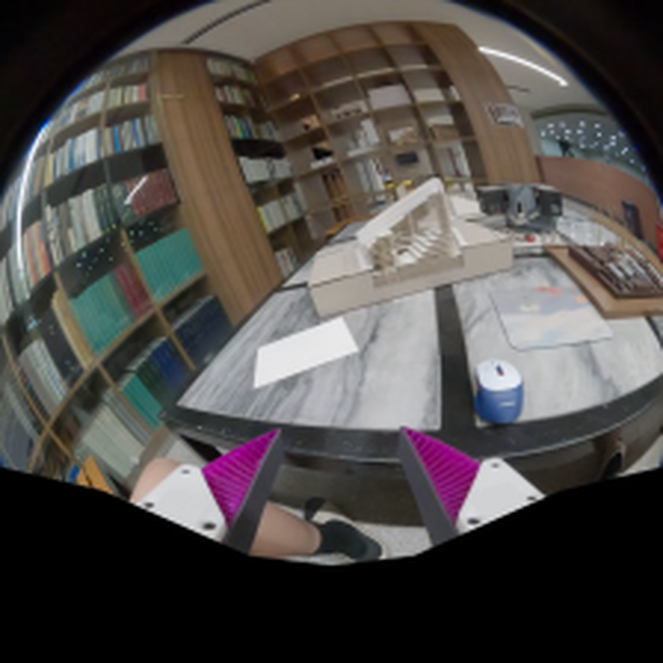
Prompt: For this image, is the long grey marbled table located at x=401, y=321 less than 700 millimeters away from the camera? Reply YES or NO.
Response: YES

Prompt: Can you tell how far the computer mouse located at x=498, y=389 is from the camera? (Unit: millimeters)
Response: 250 millimeters, roughly.

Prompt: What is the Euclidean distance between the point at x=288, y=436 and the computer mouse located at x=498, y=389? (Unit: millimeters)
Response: Straight line: 277 millimeters.

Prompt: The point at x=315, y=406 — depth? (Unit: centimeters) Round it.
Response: That's 37 centimeters.

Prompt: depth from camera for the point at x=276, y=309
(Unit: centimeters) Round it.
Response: 76 centimeters from the camera.

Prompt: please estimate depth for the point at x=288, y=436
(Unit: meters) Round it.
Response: 0.33 meters from the camera.

